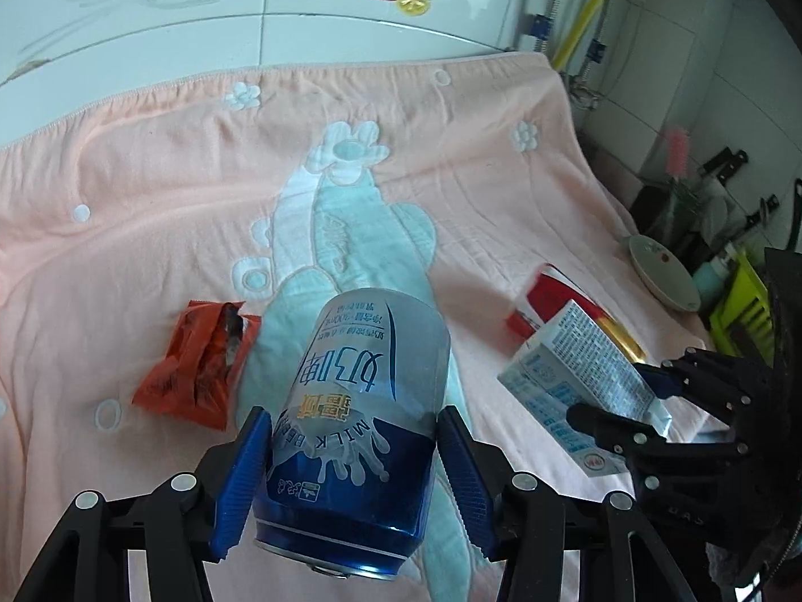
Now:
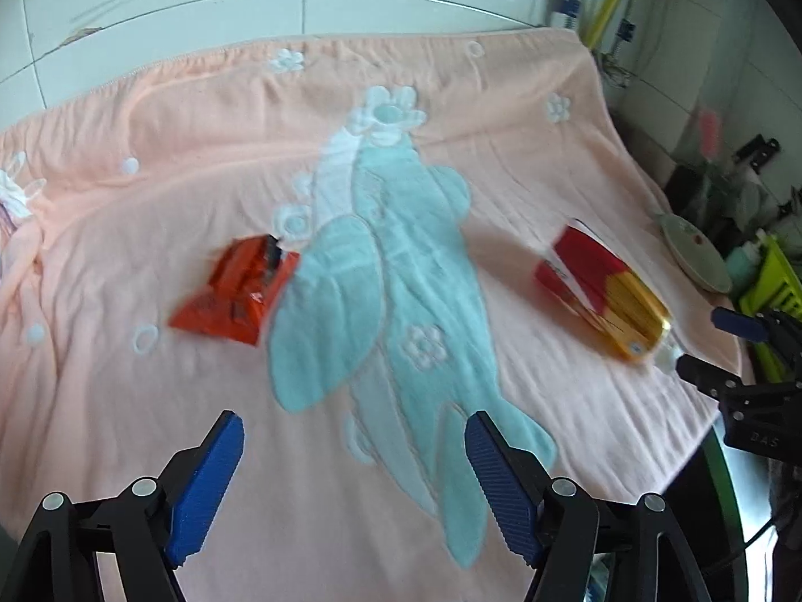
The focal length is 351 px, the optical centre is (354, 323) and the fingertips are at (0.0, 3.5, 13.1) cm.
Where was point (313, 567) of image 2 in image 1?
out of view
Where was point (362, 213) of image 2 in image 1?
[324, 265]
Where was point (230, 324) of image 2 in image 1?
[194, 406]
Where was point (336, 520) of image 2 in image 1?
[325, 598]
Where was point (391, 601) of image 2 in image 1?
out of view
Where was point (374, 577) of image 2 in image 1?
out of view
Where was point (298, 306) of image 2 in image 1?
[263, 377]
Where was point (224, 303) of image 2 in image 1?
[185, 380]
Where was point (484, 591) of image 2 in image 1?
out of view
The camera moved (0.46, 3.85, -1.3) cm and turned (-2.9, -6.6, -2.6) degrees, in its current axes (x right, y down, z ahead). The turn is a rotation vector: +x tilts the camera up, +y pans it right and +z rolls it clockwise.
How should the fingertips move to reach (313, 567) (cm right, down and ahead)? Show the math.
In image 1: out of view, so can't triangulate
Depth by eye ≈ 16.8 cm
Right of the camera ≈ -2.4 cm
Down from the camera ≈ 14.3 cm
Offset = (right, down, depth) − fingertips = (-2.4, 14.3, 16.8) − (0.0, 3.5, 13.1) = (-2.4, 10.8, 3.7) cm
Between the fingers? no
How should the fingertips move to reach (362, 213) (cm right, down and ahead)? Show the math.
In image 1: (324, 265)
Lens distortion: too large to triangulate
Depth by eye ≈ 34.8 cm
Right of the camera ≈ 0.8 cm
Down from the camera ≈ -11.3 cm
Offset = (right, down, depth) − fingertips = (0.8, -11.3, 34.8) − (0.0, 3.5, 13.1) = (0.8, -14.8, 21.7) cm
Between the fingers? no
